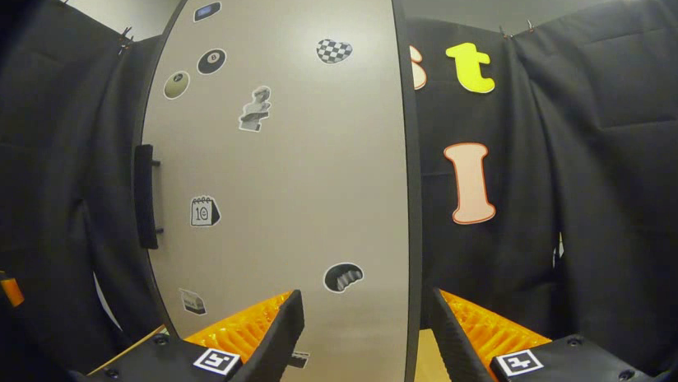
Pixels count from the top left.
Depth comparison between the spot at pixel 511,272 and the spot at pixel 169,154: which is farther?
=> The spot at pixel 511,272.
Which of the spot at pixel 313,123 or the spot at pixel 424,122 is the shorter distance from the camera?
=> The spot at pixel 313,123.
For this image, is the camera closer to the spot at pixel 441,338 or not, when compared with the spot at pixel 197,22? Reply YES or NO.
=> YES.
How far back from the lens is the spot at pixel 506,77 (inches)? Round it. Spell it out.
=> Thirty-three inches.
